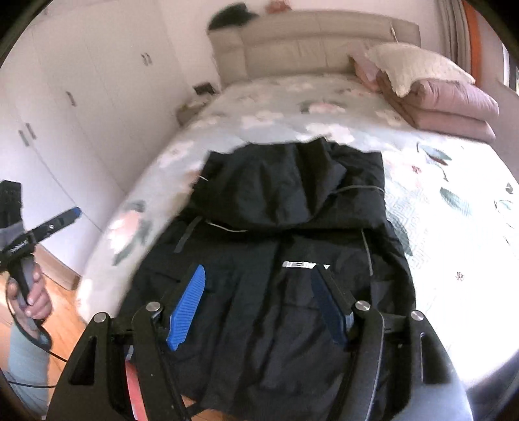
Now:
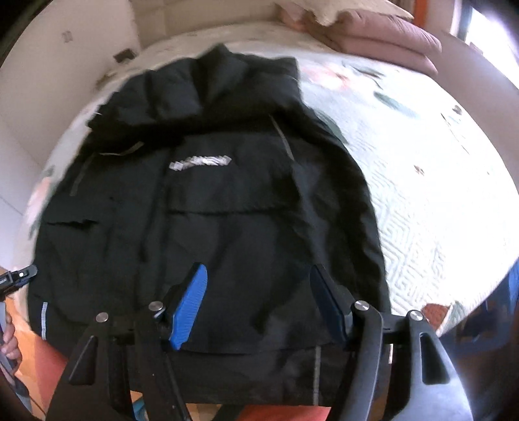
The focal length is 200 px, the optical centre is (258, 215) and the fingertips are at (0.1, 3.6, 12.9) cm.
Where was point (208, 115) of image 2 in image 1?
[314, 223]
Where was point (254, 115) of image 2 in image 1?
[348, 228]
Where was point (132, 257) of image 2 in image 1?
[248, 329]
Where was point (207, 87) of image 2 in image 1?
[315, 196]
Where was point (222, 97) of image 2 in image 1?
[326, 207]
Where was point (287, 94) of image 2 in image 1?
[377, 215]
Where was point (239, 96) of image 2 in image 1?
[340, 211]
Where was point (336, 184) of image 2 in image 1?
[395, 297]
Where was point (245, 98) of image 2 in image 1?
[345, 214]
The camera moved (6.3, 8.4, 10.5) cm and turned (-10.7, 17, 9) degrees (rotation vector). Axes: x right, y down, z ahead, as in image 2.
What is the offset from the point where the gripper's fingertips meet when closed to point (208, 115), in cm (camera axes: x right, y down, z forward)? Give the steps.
Same point in image 1: (314, 223)
Lens distortion: too large to triangulate
Depth: about 24.7 cm
Right of the camera: about -7.1 cm
Down from the camera: about -14.1 cm
Offset = (right, down, depth) - fingertips = (-7.1, -14.1, 24.7) - (0.1, 3.6, 12.9) = (-7.2, -17.7, 11.8) cm
Between the fingers? no
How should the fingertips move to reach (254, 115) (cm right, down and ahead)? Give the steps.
Same point in image 1: (348, 228)
Lens distortion: too large to triangulate
Depth: about 25.6 cm
Right of the camera: about -0.7 cm
Down from the camera: about -14.1 cm
Offset = (right, down, depth) - fingertips = (-0.7, -14.1, 25.6) - (0.1, 3.6, 12.9) = (-0.8, -17.7, 12.7) cm
Between the fingers? no
